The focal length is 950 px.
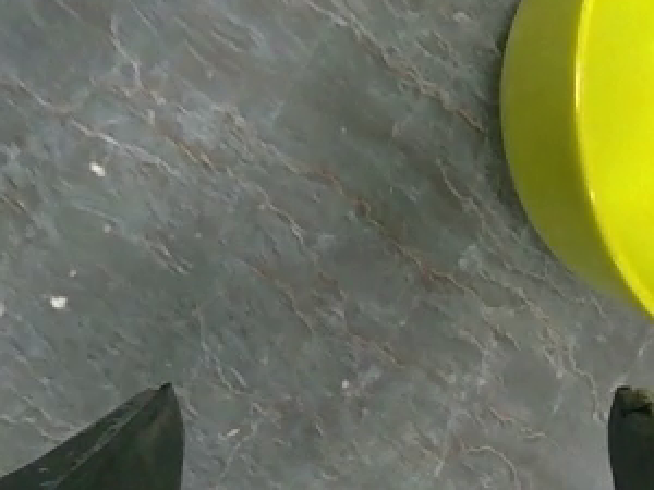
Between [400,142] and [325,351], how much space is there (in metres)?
0.049

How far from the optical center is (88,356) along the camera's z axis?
0.602 feet

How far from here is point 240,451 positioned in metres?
0.198

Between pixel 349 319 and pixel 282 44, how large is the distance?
0.197 feet

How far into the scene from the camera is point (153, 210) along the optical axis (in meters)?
0.188

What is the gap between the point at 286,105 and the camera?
19.9cm

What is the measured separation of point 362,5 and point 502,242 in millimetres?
64

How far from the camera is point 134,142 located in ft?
0.608

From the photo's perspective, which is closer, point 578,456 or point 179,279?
point 179,279

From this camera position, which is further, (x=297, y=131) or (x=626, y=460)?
(x=297, y=131)

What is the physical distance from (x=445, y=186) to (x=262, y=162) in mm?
45

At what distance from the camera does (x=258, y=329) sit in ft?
0.652

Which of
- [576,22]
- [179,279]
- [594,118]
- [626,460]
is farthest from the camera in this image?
[594,118]

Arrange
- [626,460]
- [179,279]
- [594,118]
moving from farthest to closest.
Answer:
[594,118] → [179,279] → [626,460]

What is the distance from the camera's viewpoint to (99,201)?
18.3 cm

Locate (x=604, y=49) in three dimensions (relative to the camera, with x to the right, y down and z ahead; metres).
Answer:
(0.068, -0.048, 0.227)

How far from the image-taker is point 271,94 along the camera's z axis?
0.646ft

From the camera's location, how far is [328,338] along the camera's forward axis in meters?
0.205

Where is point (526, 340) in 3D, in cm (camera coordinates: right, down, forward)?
(5.0, 2.4, 22.9)

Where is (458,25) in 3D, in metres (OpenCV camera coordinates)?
(0.030, -0.050, 0.216)

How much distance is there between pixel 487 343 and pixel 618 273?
0.055m

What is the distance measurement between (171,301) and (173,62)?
0.047 m

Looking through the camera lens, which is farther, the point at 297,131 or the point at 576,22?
the point at 297,131
